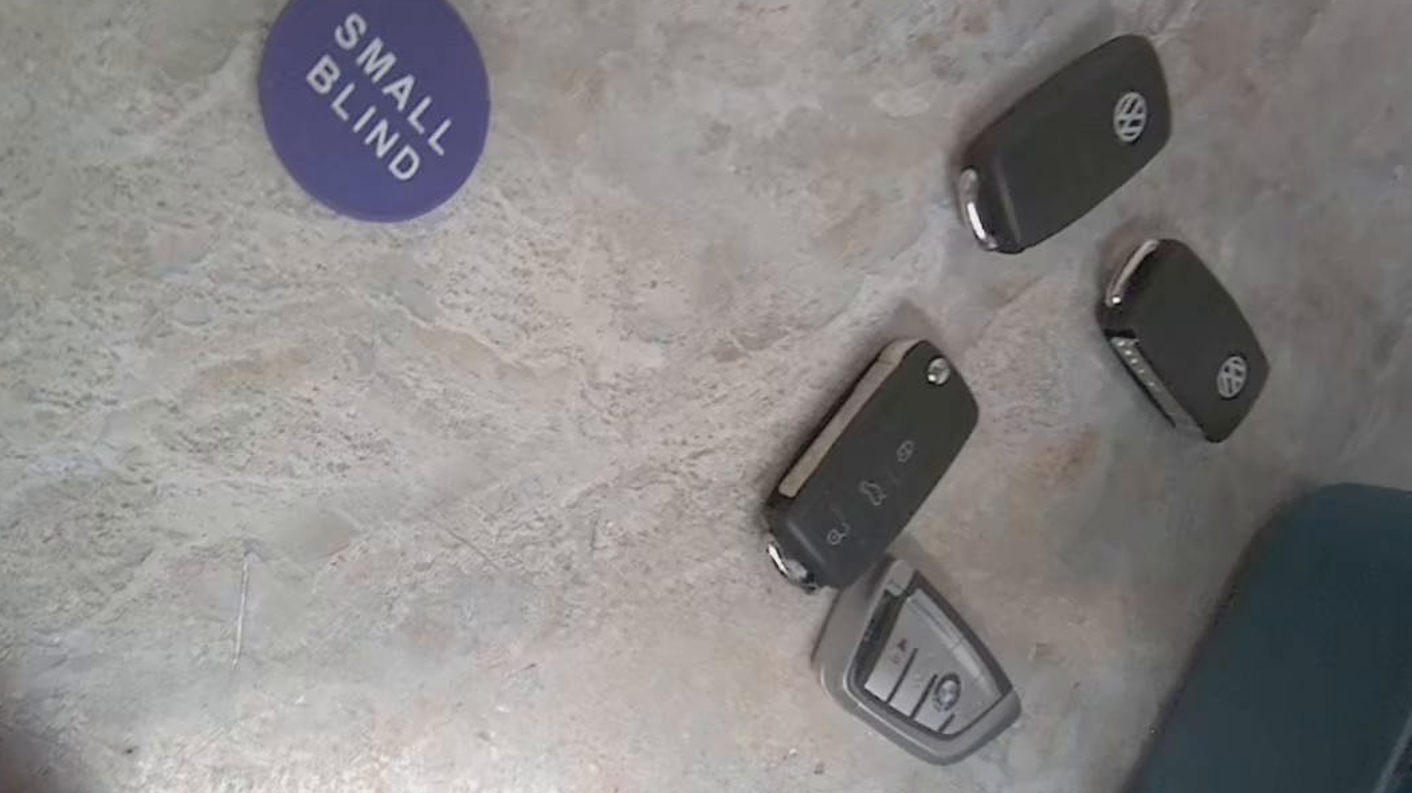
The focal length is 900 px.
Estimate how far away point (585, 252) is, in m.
0.209
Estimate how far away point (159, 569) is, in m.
0.187
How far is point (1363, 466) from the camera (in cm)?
33.1
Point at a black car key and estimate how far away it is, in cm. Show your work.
Pixel: (1085, 126)
Edge pixels: (965, 223), (1163, 71)
Apparent span = sqrt((1163 - 965)^2 + (223 - 71)^2) = 250 px
Real span ≈ 6.9 cm
Distance = focal length * real span / apparent span = 900 * 6.9 / 250 = 24.8 cm
